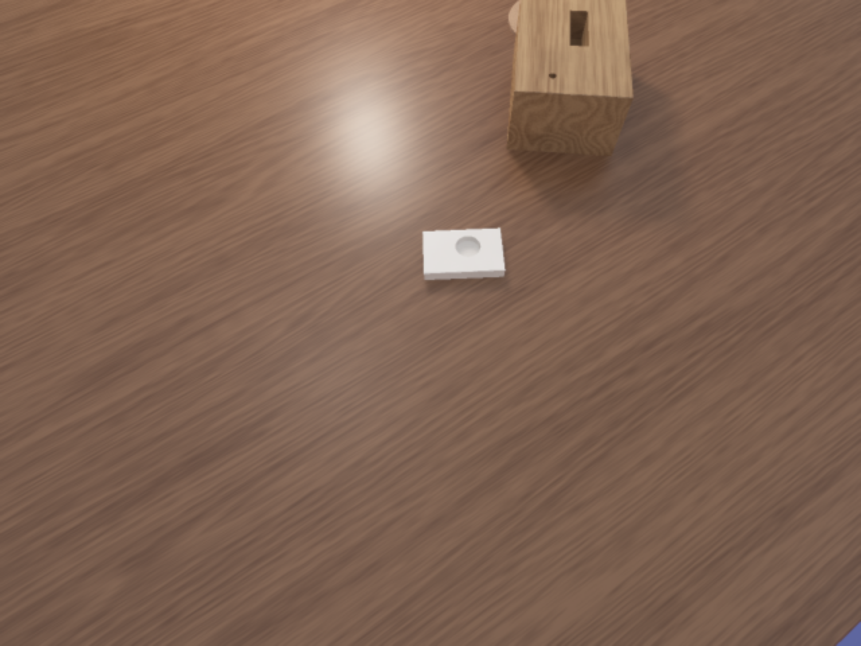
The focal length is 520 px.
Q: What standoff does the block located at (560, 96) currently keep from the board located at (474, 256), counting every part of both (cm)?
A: 10
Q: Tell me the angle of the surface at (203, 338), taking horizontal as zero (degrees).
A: 0
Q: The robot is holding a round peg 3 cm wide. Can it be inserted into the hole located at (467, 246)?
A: no
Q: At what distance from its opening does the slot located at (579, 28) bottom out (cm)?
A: 3
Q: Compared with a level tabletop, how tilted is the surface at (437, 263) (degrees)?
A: 0
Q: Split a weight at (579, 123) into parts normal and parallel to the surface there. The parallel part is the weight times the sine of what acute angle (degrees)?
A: 90
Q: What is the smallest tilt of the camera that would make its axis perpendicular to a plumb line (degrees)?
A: 63
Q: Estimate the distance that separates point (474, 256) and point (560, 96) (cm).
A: 15
